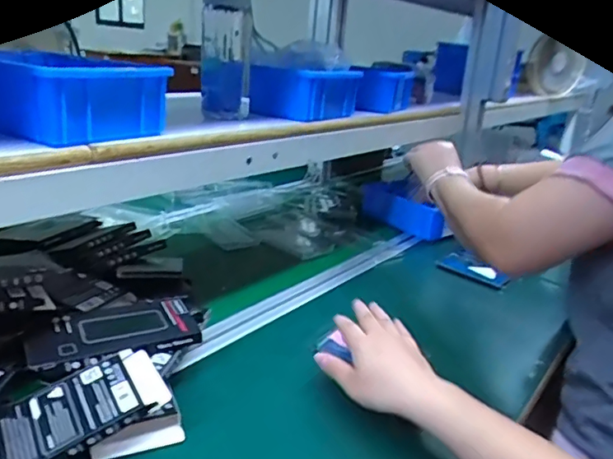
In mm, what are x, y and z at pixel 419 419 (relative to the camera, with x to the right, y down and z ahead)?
(96, 162, 462)

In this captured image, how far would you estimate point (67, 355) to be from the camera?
18.95 inches

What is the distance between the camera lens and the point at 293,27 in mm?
1294

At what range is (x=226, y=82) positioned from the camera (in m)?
0.650

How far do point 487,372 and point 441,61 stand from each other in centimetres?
80.0

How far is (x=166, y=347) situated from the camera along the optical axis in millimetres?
517

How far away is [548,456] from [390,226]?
663 mm

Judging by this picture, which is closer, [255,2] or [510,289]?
[510,289]

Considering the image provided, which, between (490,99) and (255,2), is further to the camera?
(255,2)

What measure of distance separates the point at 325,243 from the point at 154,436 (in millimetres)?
514

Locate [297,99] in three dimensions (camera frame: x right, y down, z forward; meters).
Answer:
(-0.012, -0.165, 0.685)

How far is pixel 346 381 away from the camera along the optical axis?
20.18 inches

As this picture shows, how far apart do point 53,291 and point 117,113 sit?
0.712ft

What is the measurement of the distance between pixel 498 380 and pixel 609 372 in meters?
0.148

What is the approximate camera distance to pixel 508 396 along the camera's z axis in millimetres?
702

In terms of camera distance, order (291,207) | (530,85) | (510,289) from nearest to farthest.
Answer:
(510,289), (291,207), (530,85)

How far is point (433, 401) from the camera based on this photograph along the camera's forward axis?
0.459 m

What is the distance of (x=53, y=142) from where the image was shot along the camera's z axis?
44.7 centimetres

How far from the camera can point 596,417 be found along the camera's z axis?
2.090ft

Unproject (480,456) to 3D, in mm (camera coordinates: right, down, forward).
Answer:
(138, 179, 429)

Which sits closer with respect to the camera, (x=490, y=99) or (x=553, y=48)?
(x=490, y=99)

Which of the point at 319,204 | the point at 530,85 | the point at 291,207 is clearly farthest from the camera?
the point at 530,85

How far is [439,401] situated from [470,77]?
0.813 metres
